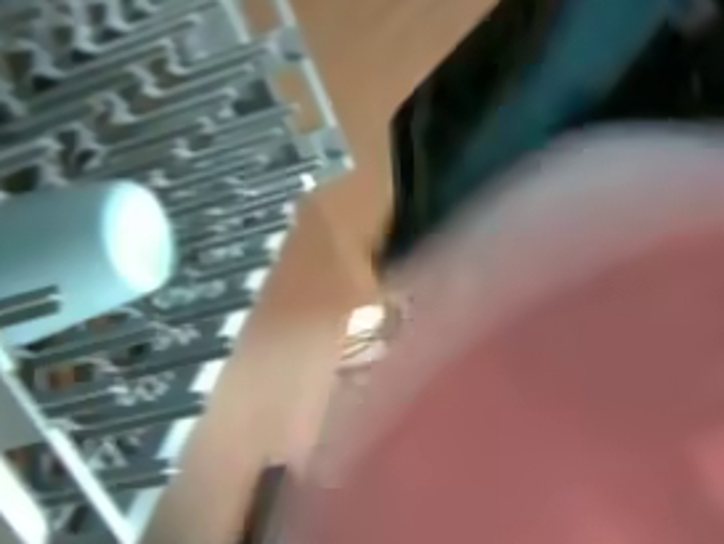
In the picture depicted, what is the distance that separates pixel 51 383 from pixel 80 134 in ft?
0.59

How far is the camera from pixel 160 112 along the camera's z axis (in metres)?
0.64

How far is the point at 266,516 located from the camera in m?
0.70

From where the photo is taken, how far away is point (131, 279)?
416mm

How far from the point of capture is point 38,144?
49.7cm

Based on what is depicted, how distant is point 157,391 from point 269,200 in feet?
0.75

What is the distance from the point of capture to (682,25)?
0.479ft

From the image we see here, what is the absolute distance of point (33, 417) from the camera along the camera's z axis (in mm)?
345

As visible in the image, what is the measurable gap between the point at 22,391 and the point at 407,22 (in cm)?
62.7

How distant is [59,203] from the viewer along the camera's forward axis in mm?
414

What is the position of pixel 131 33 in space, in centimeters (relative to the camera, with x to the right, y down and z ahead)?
(-16.6, -17.3, 64.1)

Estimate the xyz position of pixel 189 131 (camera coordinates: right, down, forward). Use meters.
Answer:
(-0.128, -0.106, 0.661)

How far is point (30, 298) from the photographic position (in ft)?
1.30

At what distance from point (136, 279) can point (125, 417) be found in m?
0.10

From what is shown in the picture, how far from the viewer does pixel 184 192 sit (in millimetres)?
648

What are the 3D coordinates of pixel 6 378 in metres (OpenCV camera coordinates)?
(-0.134, 0.040, 0.336)
